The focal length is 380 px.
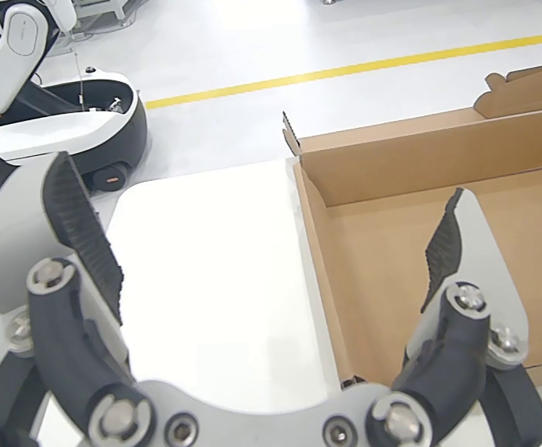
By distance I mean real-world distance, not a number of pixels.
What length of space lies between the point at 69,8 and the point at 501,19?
2.321m

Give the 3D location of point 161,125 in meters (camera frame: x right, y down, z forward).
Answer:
(-0.566, -0.502, 1.855)

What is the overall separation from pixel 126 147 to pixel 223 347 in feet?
4.436

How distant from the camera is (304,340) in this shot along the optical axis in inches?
12.96

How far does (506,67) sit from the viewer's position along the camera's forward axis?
1755 millimetres

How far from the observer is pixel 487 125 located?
37.2cm

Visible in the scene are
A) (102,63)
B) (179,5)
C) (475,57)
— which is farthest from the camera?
(179,5)

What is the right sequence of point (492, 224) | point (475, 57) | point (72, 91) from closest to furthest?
point (492, 224), point (72, 91), point (475, 57)

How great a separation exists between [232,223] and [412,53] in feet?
6.497

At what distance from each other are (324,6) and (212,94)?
4.193 ft

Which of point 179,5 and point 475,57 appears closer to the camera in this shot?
point 475,57

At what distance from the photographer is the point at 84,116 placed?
4.569 ft

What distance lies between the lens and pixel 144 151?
5.635ft

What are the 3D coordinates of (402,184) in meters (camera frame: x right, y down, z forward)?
(0.140, -0.042, 0.400)

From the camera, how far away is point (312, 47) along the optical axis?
7.109 ft

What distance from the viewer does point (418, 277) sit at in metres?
0.338

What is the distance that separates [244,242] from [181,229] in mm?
78

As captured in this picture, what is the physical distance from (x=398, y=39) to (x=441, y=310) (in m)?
2.396

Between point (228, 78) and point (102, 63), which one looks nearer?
point (228, 78)

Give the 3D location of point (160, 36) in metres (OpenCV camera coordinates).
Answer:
(-0.849, -1.426, 2.660)

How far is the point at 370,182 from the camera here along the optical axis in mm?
398

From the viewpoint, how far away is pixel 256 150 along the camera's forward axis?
161.8 centimetres

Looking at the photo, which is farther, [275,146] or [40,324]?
[275,146]
